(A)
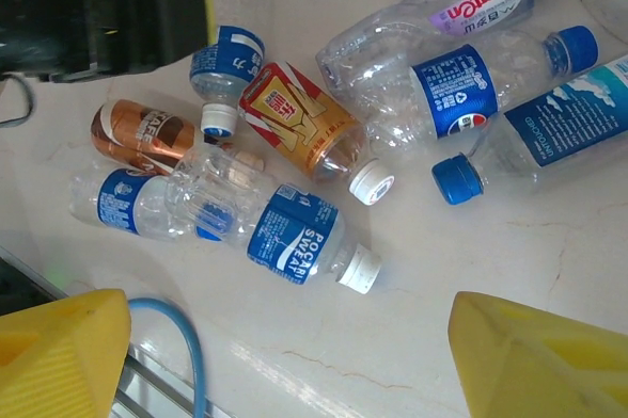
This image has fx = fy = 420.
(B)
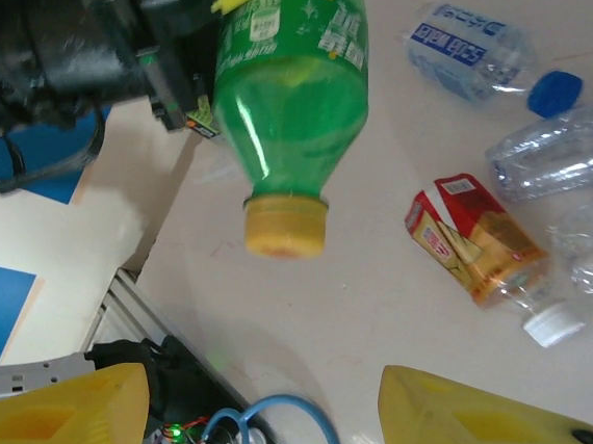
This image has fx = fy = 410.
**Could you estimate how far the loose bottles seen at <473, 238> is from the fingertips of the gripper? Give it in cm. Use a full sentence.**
From the end effector fingertips to the loose bottles seen at <473, 238> it is 24.3cm.

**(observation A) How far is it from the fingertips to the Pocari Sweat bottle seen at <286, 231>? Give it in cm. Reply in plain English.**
Distance from the fingertips to the Pocari Sweat bottle seen at <286, 231>: 18.7cm.

